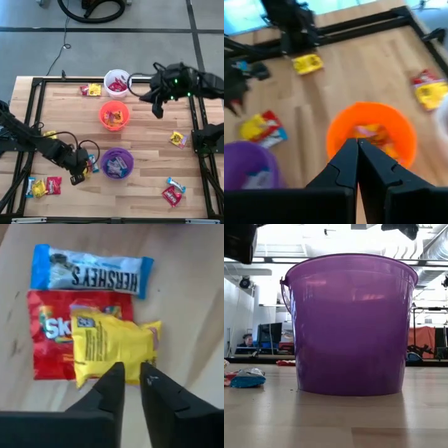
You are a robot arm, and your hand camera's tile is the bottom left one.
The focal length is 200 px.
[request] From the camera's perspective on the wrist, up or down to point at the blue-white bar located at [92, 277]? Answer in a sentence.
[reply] Pointing the TCP at the blue-white bar located at [92, 277] means moving it in the image up.
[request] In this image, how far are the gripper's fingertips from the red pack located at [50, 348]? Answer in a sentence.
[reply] The gap between the jaw tips and the red pack located at [50, 348] is about 7.6 centimeters.
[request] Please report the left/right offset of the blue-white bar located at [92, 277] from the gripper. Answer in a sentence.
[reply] The horizontal offset in the image from the tool tip to the blue-white bar located at [92, 277] is 2.8 centimeters to the left.
